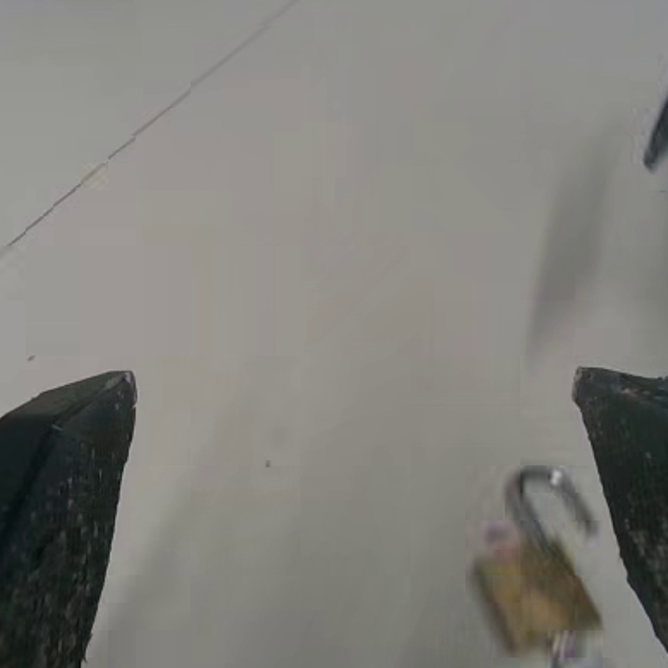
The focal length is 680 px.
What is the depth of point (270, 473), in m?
0.210
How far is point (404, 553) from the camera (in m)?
0.190
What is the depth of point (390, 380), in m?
0.232
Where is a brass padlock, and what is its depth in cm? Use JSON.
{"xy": [534, 593], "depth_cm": 18.0}
